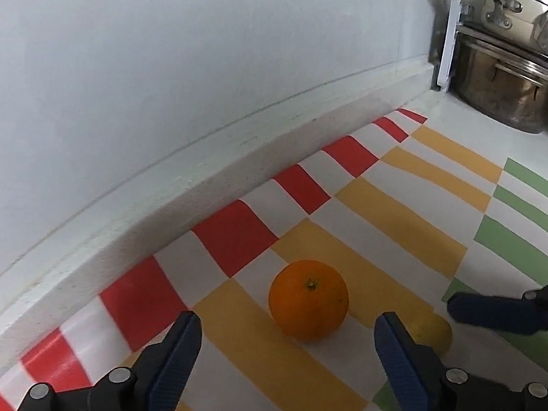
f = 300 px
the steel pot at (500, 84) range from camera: 322 mm.
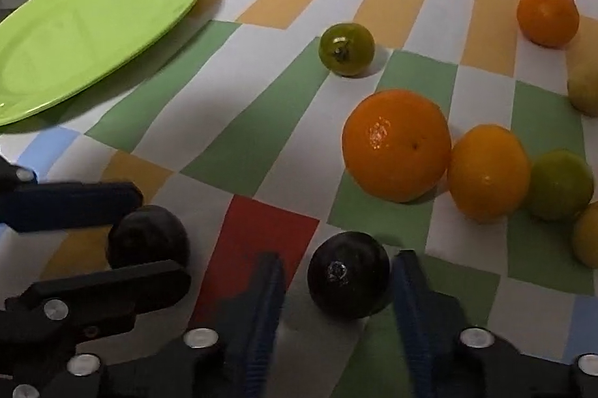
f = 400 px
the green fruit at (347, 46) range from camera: 190 mm.
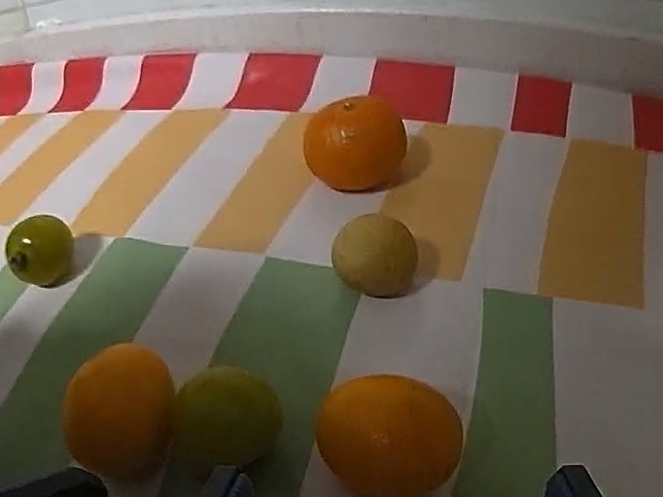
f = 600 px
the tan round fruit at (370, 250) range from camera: 187 mm.
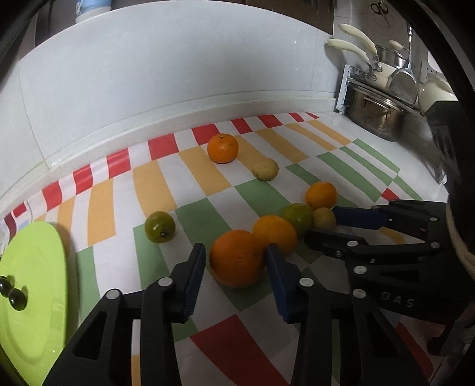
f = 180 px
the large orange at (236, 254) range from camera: 108 mm.
